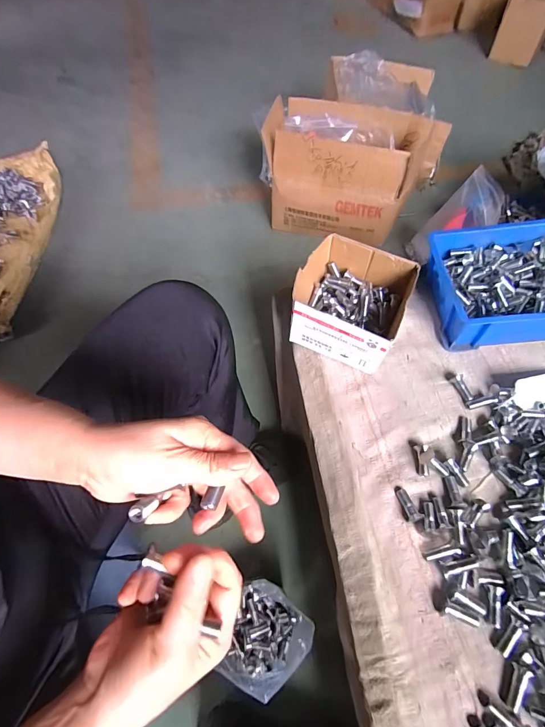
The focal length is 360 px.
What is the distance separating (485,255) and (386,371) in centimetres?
24.4

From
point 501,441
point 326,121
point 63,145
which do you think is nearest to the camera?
point 501,441

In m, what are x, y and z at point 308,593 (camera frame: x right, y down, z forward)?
(0.064, 0.403, 0.610)

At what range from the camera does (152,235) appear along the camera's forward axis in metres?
1.095

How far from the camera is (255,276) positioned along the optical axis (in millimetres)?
998

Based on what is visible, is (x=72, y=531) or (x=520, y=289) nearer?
(x=72, y=531)

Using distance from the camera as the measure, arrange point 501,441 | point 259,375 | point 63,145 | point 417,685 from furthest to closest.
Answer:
point 63,145, point 259,375, point 501,441, point 417,685

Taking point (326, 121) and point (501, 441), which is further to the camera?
point (326, 121)

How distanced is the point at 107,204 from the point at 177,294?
3.426ft

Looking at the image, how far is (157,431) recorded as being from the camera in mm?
237

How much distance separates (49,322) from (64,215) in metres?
0.452

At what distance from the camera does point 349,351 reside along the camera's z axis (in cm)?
45.8

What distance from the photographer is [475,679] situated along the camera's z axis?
31.0 centimetres

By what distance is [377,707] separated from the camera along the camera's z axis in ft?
1.038

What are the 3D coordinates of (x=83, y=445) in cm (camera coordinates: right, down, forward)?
(-11.8, 5.2, 23.2)

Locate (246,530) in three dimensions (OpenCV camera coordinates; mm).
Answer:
(-18, 120, 252)

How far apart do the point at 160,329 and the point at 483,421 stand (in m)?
0.408

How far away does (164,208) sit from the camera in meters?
1.213

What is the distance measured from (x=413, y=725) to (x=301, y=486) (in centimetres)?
39.5

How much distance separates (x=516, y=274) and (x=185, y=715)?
0.803 m

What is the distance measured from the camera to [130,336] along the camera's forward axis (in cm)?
38.3

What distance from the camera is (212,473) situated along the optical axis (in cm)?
23.6

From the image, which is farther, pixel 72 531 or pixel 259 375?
pixel 259 375
